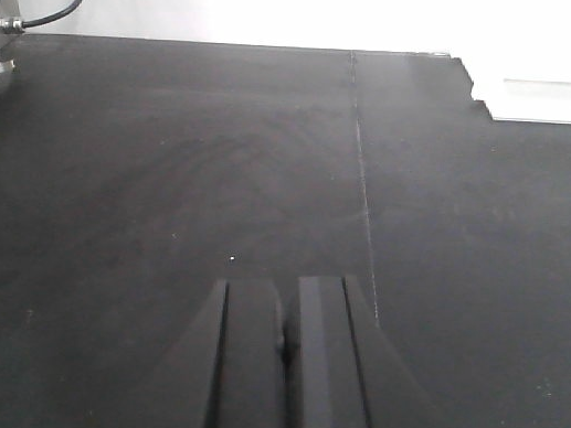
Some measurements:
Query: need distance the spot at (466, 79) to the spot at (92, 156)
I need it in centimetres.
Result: 43.5 centimetres.
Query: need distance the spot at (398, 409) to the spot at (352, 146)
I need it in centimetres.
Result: 44.3 centimetres.
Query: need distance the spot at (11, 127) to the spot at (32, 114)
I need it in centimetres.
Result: 3.0 centimetres.
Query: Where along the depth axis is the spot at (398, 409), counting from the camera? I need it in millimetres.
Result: 75 millimetres.
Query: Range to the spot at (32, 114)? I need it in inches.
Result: 21.1 inches.
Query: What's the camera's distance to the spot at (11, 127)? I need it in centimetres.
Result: 51.3 centimetres.
